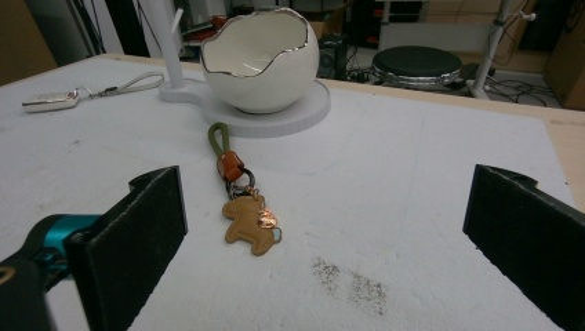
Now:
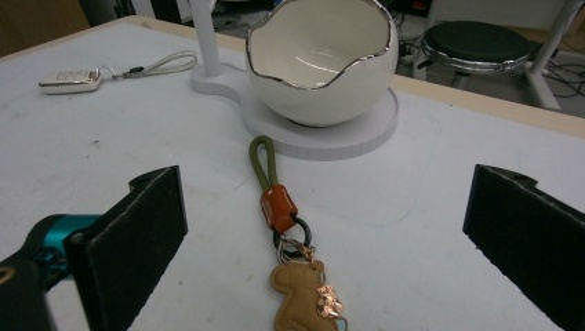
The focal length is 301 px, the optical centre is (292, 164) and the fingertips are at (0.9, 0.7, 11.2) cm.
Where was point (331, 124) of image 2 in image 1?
[274, 110]
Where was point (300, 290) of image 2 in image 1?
[245, 213]
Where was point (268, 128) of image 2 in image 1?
[223, 118]
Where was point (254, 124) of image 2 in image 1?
[212, 116]
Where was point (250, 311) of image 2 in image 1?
[207, 233]
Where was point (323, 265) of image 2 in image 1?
[264, 198]
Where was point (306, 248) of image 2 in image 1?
[251, 188]
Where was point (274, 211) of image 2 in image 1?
[226, 166]
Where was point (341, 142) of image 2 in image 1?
[281, 121]
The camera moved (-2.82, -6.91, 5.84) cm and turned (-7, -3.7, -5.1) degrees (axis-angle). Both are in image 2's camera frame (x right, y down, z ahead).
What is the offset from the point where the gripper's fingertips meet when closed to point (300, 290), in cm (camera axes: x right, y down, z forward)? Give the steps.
Match in image 1: (245, 213)
Lens distortion: small
With the camera's turn undone = (245, 213) rotated by (7, 3.7, 5.1) degrees = (263, 172)
Parallax in y = 172 - 290 = -118 px
Pixels from centre = 172 - 164 = 8 px
Depth = (focal length × move down - pixels from centre × move ahead) / parallax = (301 × (-6.91) - 8 × 5.84) / (-118) = (-2079.91 - 46.72) / (-118) = -2126.63 / (-118) = 18.0 cm
Right of the camera = (x - centre x) × depth / focal length = (300 - 292) × 18.0 / 301 = 0.5 cm
Down from the camera = (y - centre y) × depth / focal length = (290 - 164) × 18.0 / 301 = 7.5 cm
Offset = (right, down, depth) - fingertips = (0.5, 7.5, 18.0) - (0.9, 0.7, 11.2) = (-0.4, 6.8, 6.8) cm
Between the fingers? no
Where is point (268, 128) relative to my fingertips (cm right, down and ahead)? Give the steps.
Match in image 1: (223, 118)
Lens distortion: small
With the camera's turn undone = (223, 118) rotated by (7, 3.7, 5.1) degrees = (248, 75)
Parallax in y = 75 - 128 = -53 px
Pixels from centre = 75 - 164 = -89 px
Depth = (focal length × move down - pixels from centre × move ahead) / parallax = (301 × (-6.91) - (-89) × 5.84) / (-53) = (-2079.91 - (-519.76)) / (-53) = -1560.15 / (-53) = 29.4 cm
Right of the camera = (x - centre x) × depth / focal length = (268 - 292) × 29.4 / 301 = -2.3 cm
Down from the camera = (y - centre y) × depth / focal length = (128 - 164) × 29.4 / 301 = -3.5 cm
Offset = (right, down, depth) - fingertips = (-2.3, -3.5, 29.4) - (0.9, 0.7, 11.2) = (-3.2, -4.2, 18.2) cm
Between the fingers? no
